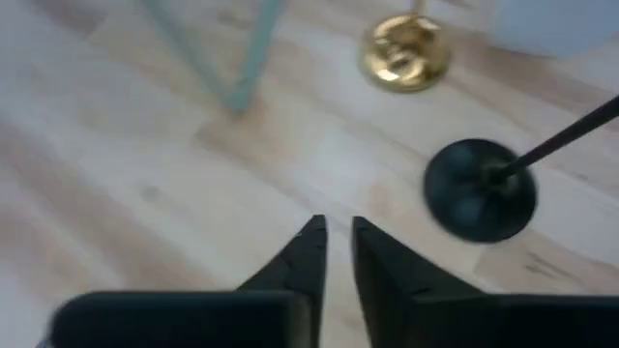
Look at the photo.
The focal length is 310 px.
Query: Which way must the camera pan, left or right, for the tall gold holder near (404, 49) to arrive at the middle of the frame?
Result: Right.
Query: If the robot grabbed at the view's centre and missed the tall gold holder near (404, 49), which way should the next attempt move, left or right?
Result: Right.
